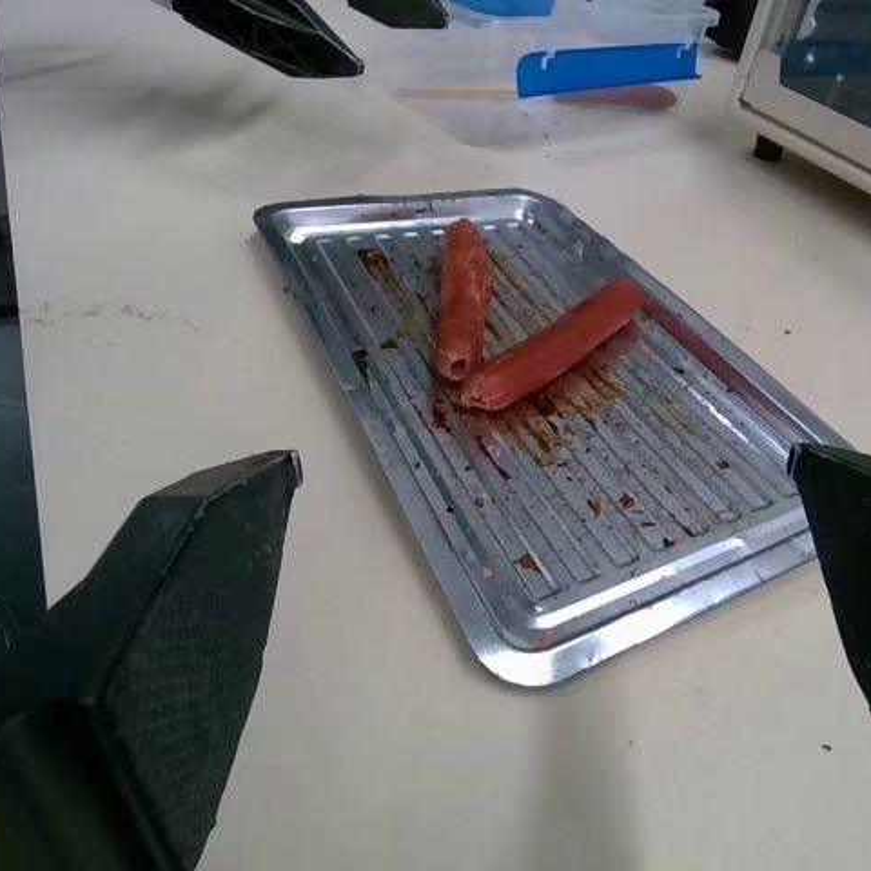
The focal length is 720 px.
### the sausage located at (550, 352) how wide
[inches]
0.6 inches.

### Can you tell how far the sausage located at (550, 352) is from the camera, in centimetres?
24.0 centimetres.

